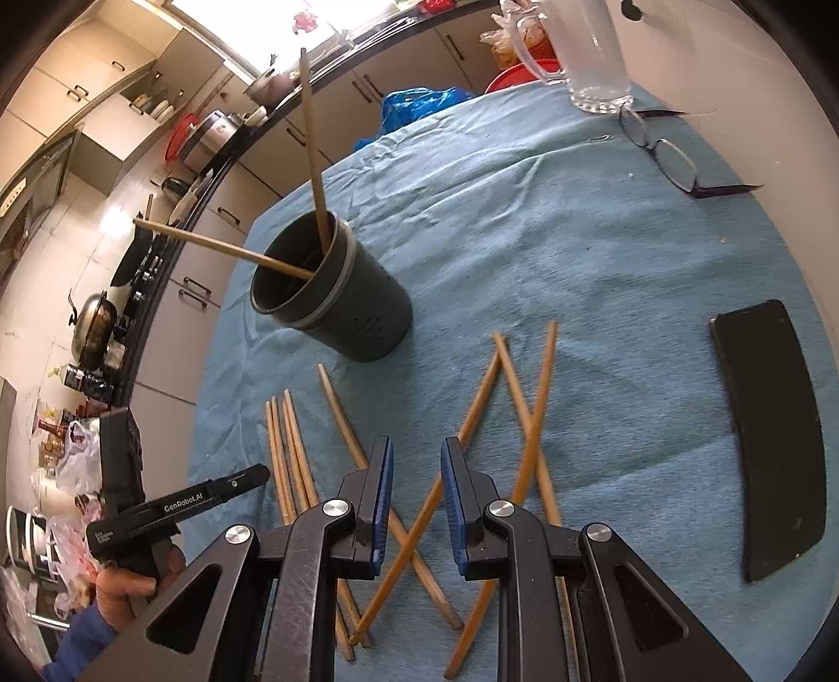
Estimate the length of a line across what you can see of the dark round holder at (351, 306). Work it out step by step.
Actual size ≈ 6.9 cm
Opposite edges: (311, 336), (361, 245)
Size in the image = √((361 − 311)² + (336 − 245)²) = 104 px
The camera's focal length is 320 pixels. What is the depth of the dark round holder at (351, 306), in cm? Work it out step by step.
Depth = focal length × actual size ÷ size in the image = 320 × 6.9 ÷ 104 = 21.2 cm
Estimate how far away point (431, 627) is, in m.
0.156
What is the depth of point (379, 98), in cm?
98.9
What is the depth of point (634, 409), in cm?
15.1
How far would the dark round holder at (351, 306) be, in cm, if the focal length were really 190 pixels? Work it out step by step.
Depth = focal length × actual size ÷ size in the image = 190 × 6.9 ÷ 104 = 12.6 cm
